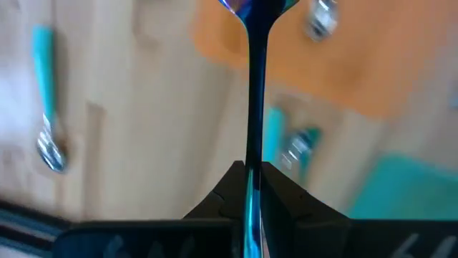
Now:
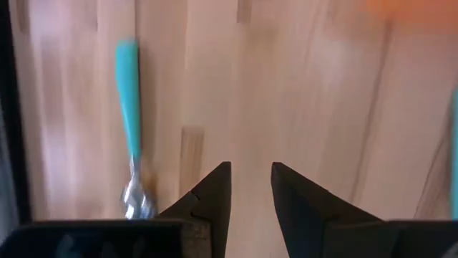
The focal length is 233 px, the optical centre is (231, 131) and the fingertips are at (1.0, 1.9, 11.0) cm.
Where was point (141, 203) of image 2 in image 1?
[55, 154]
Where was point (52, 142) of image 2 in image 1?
out of view
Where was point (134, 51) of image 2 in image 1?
[50, 33]
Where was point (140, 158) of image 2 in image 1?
[54, 119]
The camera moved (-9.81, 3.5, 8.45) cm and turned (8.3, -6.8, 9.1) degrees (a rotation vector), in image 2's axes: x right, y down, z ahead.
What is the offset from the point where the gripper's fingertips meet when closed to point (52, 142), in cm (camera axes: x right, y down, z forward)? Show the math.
In image 1: out of view, so can't triangulate
Depth by eye ≈ 25.8 cm
Right of the camera ≈ -20.1 cm
Down from the camera ≈ 1.3 cm
From the fingertips = (right, down, depth) − fingertips = (-20.1, 1.3, 25.8) − (1.0, 1.9, 11.0) = (-21.1, -0.6, 14.8) cm
Between the fingers? no
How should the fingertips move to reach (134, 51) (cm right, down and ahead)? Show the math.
In image 1: (50, 33)
Lens distortion: small
With the camera's turn undone = (50, 33) rotated by (-8.3, 6.8, -9.1) degrees = (88, 100)
Shift in y = 100 − 51 = 49 px
Pixels from centre = 100 − 131 = -31 px
Depth = (focal length × move down − pixels from centre × move ahead) / shift = (233 × 3.5 − (-31) × 8.45) / 49 = (815.5 − (-261.95)) / 49 = 1077.45 / 49 = 22.0 cm
Right of the camera = (x − centre x) × depth / focal length = (134 − 231) × 22.0 / 233 = -9.2 cm
Down from the camera = (y − centre y) × depth / focal length = (51 − 131) × 22.0 / 233 = -7.6 cm
From the fingertips = (right, down, depth) − fingertips = (-9.2, -7.6, 22.0) − (1.0, 1.9, 11.0) = (-10.2, -9.5, 11.0) cm
Between the fingers? no
